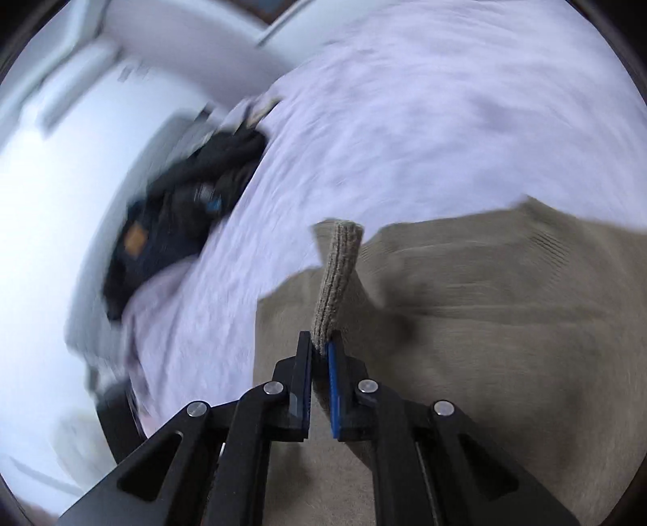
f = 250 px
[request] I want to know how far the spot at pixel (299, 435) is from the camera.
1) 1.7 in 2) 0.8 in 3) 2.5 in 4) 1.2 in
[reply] 3) 2.5 in
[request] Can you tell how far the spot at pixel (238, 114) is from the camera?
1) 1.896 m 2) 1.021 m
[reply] 2) 1.021 m
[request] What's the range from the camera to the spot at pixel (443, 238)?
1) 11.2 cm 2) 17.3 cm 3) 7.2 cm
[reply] 2) 17.3 cm
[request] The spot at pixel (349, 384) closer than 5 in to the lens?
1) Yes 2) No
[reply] 1) Yes
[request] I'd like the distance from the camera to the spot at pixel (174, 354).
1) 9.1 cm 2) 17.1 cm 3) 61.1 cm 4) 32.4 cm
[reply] 3) 61.1 cm
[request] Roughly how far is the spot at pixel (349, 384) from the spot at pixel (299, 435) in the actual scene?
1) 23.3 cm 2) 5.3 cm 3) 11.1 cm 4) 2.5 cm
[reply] 4) 2.5 cm
